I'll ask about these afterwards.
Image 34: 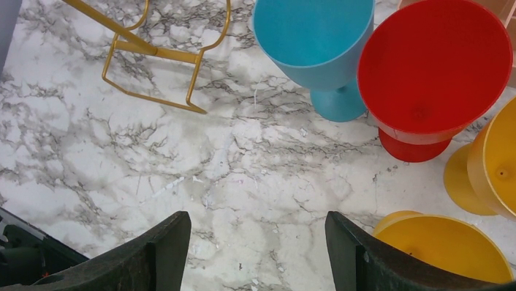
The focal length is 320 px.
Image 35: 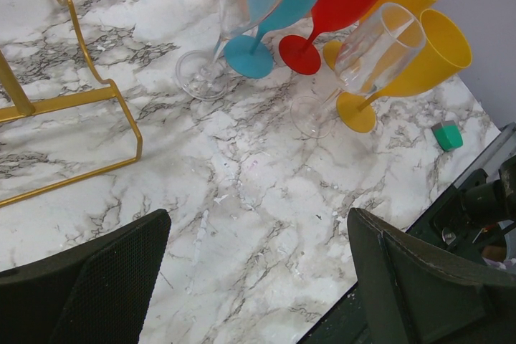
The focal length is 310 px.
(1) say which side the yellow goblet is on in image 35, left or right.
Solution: Right
